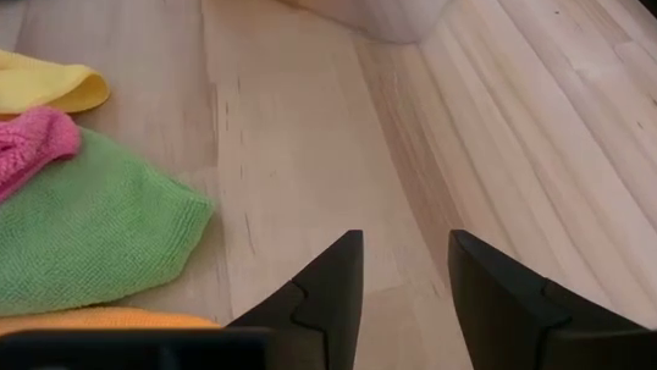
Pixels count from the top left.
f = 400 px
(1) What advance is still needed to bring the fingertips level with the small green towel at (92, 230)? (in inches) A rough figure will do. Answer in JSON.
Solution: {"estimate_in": 3}
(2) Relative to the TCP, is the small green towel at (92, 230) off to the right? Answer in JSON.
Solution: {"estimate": false}
